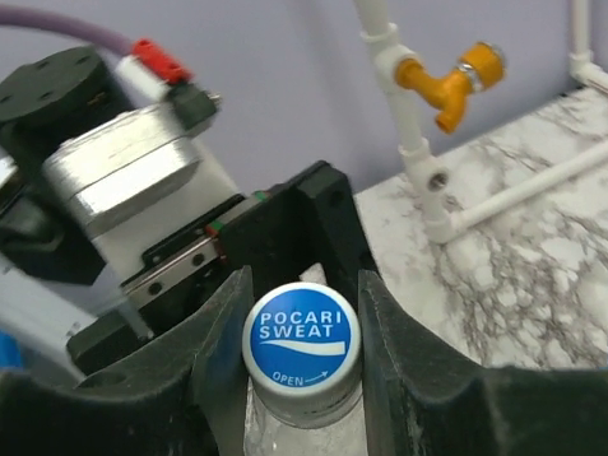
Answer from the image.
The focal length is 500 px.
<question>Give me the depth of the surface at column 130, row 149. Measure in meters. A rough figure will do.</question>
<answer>0.16</answer>
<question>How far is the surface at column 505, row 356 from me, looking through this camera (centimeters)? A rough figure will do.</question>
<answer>55</answer>
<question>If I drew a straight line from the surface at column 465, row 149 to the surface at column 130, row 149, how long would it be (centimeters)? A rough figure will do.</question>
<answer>72</answer>
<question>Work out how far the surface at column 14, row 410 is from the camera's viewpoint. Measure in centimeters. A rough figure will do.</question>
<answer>4</answer>
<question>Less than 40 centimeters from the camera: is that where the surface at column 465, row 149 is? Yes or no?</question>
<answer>No</answer>
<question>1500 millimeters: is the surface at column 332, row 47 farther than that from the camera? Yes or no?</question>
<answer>No</answer>
